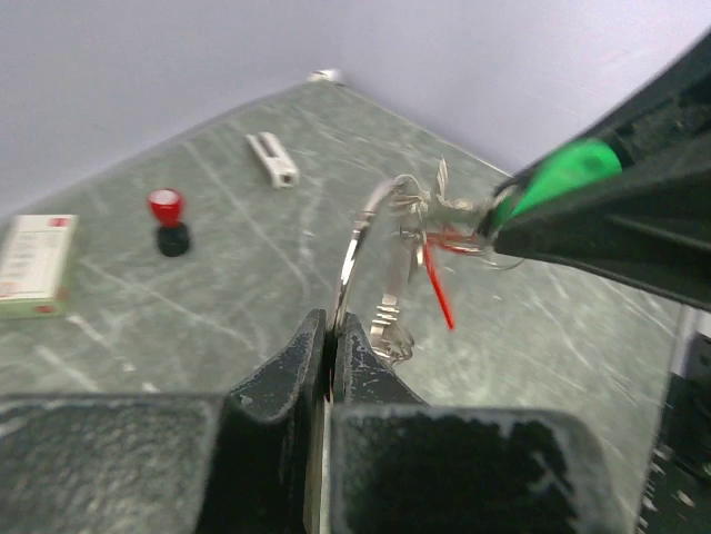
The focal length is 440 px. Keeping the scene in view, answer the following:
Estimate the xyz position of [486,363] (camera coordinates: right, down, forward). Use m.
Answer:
(0.144, 0.102, 0.477)

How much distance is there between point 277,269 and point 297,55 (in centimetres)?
45.9

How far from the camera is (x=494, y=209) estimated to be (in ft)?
0.551

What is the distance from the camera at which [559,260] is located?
0.152 meters

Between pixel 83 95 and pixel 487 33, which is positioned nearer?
pixel 83 95

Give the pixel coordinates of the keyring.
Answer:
[353, 250]

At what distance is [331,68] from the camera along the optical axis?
86.7 centimetres

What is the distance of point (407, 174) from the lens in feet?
2.222

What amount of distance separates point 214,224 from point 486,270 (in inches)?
13.88

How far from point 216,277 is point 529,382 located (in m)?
0.365

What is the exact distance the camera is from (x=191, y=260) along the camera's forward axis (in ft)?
1.648

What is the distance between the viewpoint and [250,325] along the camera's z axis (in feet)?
1.511

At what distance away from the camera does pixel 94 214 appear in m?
0.523

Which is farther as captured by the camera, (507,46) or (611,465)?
(507,46)

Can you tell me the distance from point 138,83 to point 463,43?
49.8cm

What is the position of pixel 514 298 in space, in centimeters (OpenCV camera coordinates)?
(20.1, 3.6, 54.5)

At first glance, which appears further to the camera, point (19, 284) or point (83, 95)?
point (83, 95)

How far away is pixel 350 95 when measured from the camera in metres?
0.808
